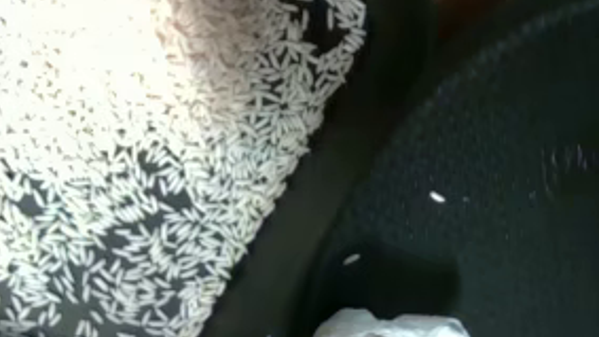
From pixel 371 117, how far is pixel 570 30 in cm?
8.6

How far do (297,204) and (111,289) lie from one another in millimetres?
71

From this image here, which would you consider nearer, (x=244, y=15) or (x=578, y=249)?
(x=244, y=15)

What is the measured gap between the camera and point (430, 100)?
249mm

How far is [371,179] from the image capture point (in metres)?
0.252

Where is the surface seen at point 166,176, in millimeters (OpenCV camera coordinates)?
(-44, 3, 240)

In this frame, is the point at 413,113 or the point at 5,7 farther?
the point at 413,113

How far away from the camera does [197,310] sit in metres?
0.252

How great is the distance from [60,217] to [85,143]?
0.087ft

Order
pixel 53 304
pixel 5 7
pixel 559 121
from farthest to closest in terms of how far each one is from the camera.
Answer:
pixel 559 121
pixel 53 304
pixel 5 7

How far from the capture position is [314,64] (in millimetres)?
242

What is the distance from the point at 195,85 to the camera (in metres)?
0.235

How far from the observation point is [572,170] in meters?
0.270

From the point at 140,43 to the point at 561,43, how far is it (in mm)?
153

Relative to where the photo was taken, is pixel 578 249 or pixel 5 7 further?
pixel 578 249

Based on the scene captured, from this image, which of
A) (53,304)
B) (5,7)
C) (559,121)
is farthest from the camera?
(559,121)

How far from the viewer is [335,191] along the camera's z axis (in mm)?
244

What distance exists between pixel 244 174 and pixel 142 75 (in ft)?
0.154

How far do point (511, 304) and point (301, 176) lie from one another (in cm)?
10.6

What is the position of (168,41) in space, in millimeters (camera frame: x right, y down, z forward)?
(-41, -40, 231)

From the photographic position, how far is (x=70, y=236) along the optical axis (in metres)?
0.238

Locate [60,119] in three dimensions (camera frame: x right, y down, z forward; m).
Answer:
(-0.075, -0.015, 0.230)

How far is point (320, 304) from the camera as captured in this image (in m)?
0.256
